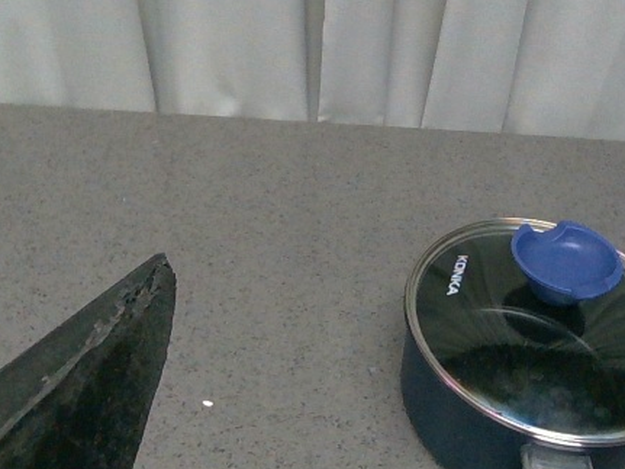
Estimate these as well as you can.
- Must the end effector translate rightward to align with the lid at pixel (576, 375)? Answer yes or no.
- Yes
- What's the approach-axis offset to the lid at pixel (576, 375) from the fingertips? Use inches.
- 5.4 in
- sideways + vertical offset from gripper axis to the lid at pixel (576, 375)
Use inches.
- Right by 4.3 in, then down by 7.4 in
